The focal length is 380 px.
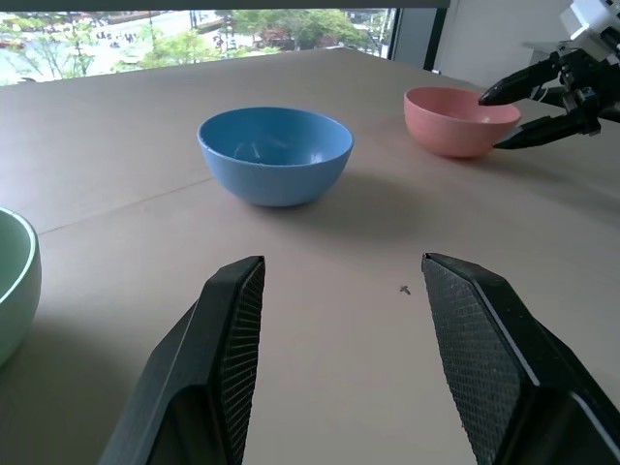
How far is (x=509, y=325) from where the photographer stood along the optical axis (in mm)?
66

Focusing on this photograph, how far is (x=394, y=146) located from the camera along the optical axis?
46.1 cm

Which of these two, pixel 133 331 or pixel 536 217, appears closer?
pixel 133 331

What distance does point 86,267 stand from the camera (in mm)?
259

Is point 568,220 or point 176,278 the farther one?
point 568,220

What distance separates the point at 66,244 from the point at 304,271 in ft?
0.578

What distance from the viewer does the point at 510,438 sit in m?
0.062

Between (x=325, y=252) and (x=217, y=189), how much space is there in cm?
13.1

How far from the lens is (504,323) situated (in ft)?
0.217

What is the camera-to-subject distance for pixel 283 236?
0.301m

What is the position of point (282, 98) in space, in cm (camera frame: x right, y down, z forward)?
(-4.2, -20.8, 58.1)

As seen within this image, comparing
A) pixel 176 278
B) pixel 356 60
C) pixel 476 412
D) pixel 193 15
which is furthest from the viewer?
pixel 193 15

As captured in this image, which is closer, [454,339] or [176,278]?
[454,339]

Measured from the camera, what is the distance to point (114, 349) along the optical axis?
209 mm

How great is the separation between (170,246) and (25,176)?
0.610 ft

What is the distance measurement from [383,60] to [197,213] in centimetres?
68.6

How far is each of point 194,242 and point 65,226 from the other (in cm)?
10.5

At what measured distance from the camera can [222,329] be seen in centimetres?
6.6

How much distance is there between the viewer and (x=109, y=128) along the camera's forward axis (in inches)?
17.84

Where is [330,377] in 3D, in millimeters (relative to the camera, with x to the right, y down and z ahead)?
(11, 76, 203)

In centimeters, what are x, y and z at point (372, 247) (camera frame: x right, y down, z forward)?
(4.8, 1.0, 29.6)

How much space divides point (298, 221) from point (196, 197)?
9.8 centimetres

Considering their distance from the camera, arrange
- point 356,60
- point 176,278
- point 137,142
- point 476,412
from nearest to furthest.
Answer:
point 476,412
point 176,278
point 137,142
point 356,60
